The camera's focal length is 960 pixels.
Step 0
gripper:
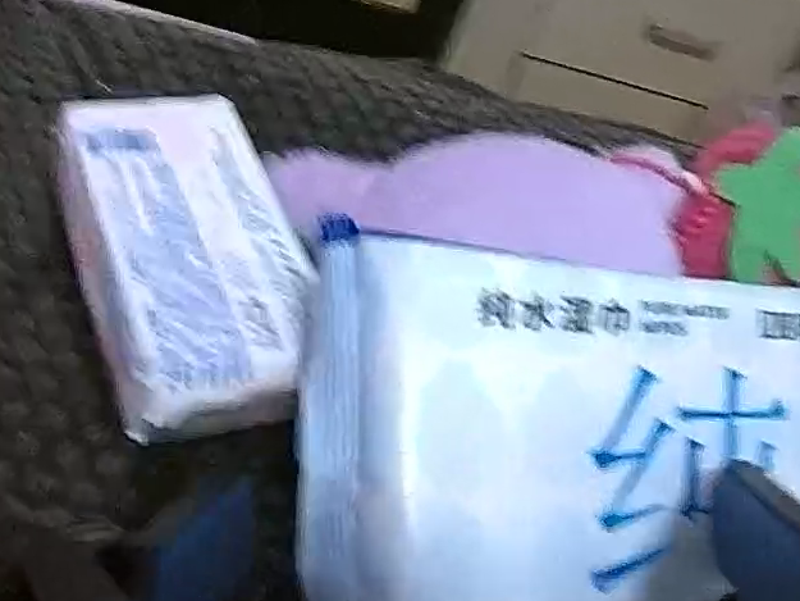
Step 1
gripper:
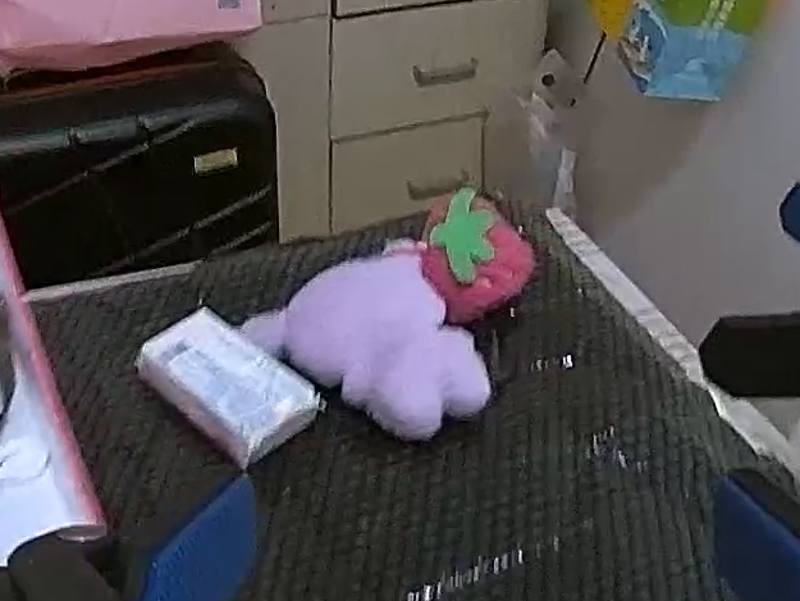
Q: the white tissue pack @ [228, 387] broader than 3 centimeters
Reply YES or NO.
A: YES
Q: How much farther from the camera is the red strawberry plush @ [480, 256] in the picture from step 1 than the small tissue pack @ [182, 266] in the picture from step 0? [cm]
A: 30.2
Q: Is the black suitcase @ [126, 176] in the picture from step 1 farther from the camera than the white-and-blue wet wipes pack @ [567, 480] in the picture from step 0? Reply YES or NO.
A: YES
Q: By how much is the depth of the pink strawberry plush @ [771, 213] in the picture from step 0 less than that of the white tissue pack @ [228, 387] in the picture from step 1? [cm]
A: 17.0
